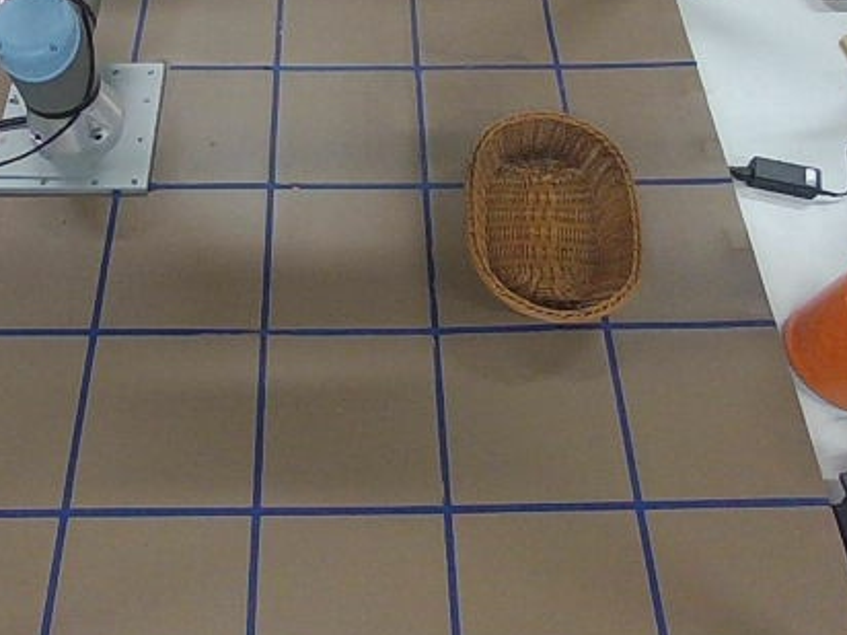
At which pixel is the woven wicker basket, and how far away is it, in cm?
(566, 181), 116.2 cm
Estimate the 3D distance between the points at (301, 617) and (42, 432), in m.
0.409
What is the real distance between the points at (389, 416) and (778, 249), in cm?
70.1
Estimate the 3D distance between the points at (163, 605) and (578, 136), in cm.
85.6
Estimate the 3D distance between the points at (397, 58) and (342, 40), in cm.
10.6
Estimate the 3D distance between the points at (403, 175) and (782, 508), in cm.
67.0
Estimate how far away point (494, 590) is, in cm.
90.0
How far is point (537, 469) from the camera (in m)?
0.968
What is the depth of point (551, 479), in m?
0.962
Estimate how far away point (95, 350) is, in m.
1.054
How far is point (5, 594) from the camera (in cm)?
90.3
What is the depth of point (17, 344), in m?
1.056
